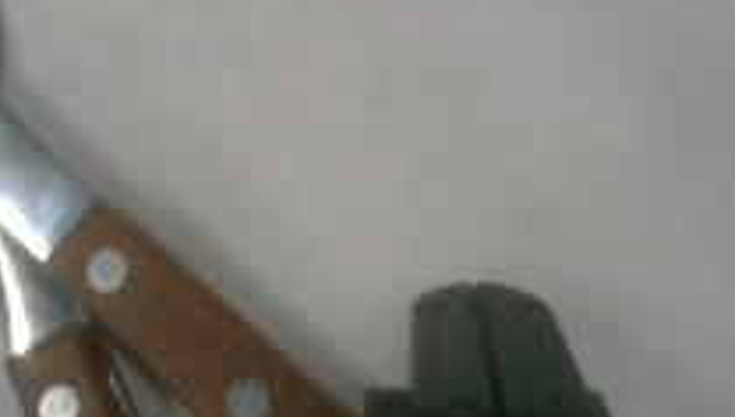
the spot at pixel column 305, row 411 depth estimate (cm) = 8.6
the spot at pixel column 704, row 344/the spot at pixel column 93, row 104 farther from lens = spot at pixel column 93, row 104
the spot at pixel column 454, row 65 depth from viewpoint (cm) = 12.3
depth at the spot at pixel column 150, row 415 (cm) = 11.5
